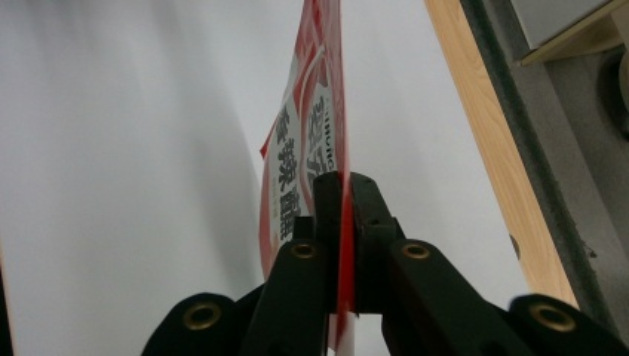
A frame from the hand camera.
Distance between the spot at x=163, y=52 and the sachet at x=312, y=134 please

26.5cm

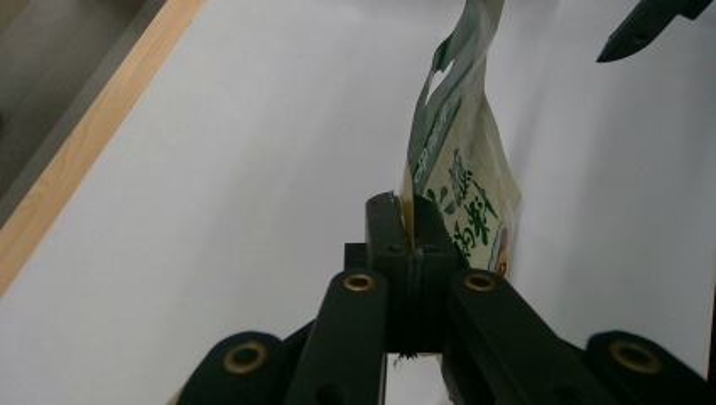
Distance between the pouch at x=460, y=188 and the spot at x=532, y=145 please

15.7cm

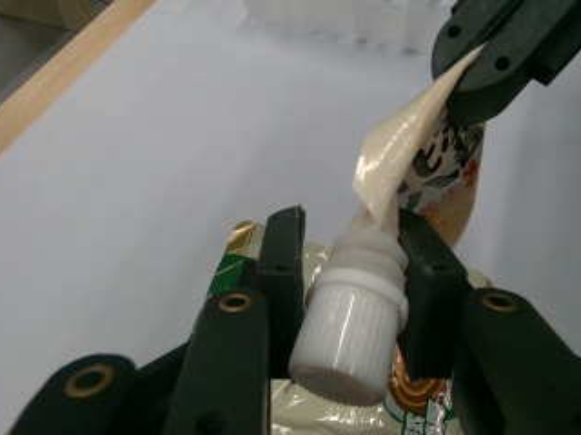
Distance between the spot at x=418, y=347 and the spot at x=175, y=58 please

41.4cm

